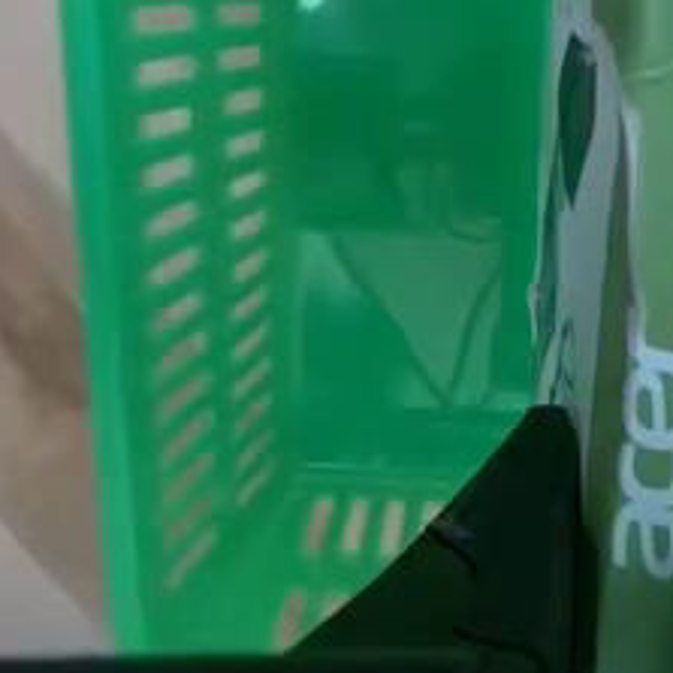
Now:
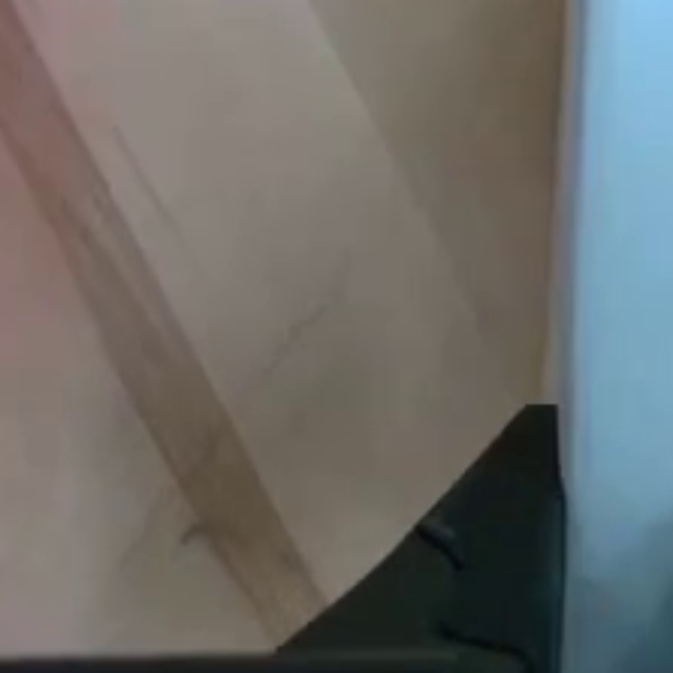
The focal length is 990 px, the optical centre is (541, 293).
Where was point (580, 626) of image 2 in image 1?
moved
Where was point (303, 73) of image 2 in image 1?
out of view
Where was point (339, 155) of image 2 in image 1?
out of view
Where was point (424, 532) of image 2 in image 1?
on the gripper
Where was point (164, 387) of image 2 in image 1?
out of view
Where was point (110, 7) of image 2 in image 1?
out of view
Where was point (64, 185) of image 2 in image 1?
out of view
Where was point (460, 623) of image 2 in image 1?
on the gripper
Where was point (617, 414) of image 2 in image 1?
moved
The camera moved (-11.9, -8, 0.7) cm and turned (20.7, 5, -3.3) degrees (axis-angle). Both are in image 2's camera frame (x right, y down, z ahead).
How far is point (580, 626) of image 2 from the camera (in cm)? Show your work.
Match in image 1: it moved, so can't triangulate
Depth by eye ≈ 8.3 cm
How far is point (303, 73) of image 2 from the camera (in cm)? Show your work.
Match in image 1: out of view, so can't triangulate
Depth by eye ≈ 16.7 cm
